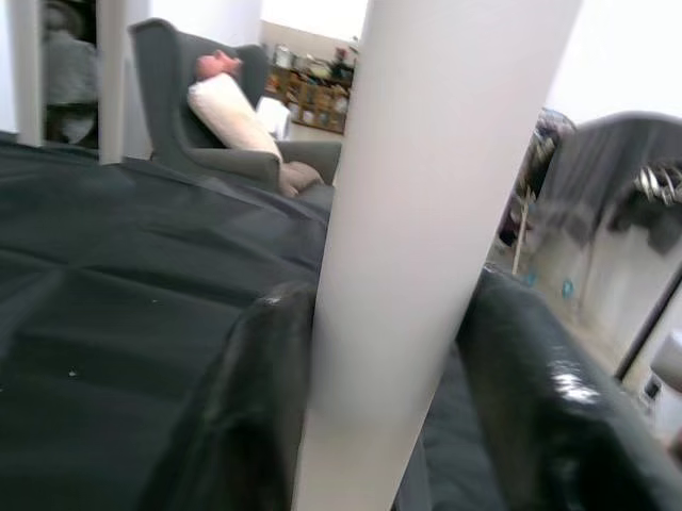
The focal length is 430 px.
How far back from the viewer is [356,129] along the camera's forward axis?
75mm

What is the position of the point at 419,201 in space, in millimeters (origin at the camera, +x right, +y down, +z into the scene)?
(13, -8, 71)

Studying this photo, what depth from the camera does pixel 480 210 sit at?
7.3cm

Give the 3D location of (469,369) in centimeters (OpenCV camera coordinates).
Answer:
(2.5, 2.4, 8.4)

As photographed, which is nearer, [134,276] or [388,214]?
[388,214]

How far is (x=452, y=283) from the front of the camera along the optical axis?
0.256ft

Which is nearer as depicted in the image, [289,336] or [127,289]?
[289,336]

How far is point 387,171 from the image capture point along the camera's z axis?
0.071 m

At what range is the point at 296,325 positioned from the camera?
3.18 inches

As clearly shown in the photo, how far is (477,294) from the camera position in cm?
8.6

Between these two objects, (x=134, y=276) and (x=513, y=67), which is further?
(x=134, y=276)

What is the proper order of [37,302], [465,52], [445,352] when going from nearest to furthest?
[465,52], [445,352], [37,302]

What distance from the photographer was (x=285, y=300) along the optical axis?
0.277 feet

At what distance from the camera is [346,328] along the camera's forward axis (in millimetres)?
83

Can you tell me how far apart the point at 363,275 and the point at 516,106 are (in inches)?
1.47

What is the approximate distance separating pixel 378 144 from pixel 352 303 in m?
0.029

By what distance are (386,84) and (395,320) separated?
41 millimetres

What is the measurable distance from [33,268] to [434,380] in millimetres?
355

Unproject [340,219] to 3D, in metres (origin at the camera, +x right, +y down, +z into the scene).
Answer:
(0.000, -0.005, 0.079)

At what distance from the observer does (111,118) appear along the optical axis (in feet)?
2.106

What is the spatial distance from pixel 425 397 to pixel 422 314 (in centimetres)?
2.5

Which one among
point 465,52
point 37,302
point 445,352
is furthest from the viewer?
point 37,302
